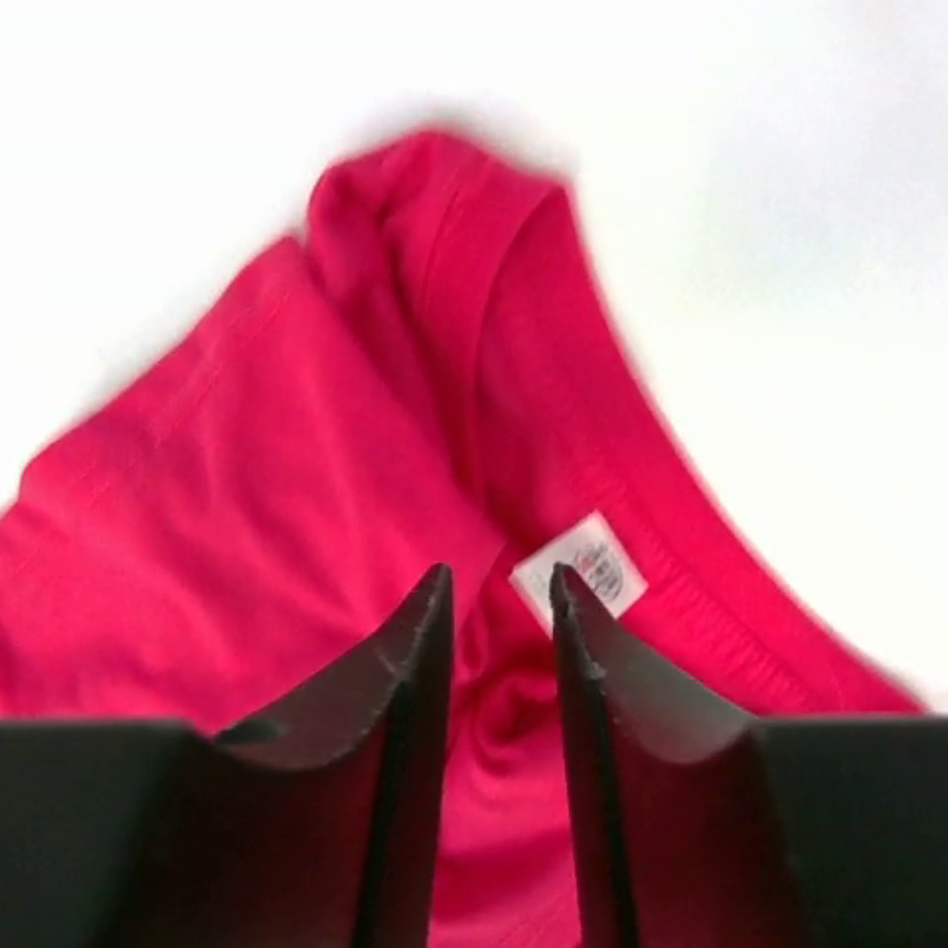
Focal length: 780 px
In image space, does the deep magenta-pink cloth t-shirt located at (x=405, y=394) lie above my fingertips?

Yes.

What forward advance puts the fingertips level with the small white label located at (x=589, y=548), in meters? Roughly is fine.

0.04 meters.

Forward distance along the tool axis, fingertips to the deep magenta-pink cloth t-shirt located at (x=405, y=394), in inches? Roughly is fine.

3 inches.

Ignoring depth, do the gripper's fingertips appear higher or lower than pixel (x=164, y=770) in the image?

Higher.

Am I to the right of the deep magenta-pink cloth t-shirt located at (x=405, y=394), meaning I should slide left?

Yes.

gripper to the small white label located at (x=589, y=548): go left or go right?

Right.

